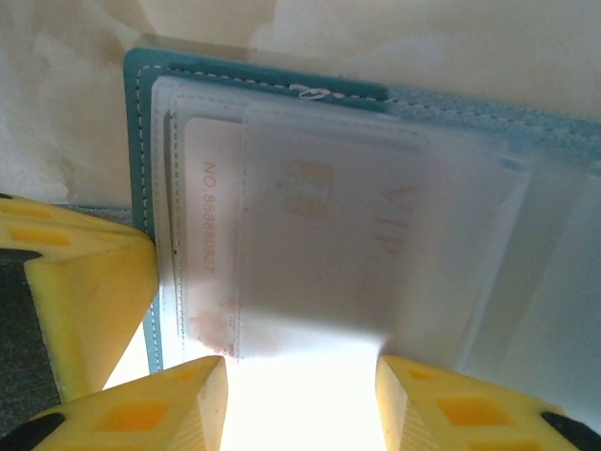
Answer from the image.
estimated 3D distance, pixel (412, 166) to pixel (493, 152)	1.4 centimeters.
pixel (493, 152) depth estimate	6.5 centimeters.
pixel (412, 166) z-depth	6.8 centimeters.
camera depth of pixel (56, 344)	6.6 centimeters.
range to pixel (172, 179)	8.5 centimeters.
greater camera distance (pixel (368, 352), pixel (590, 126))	Pixel (368, 352).
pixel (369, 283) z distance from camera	8.0 centimeters.
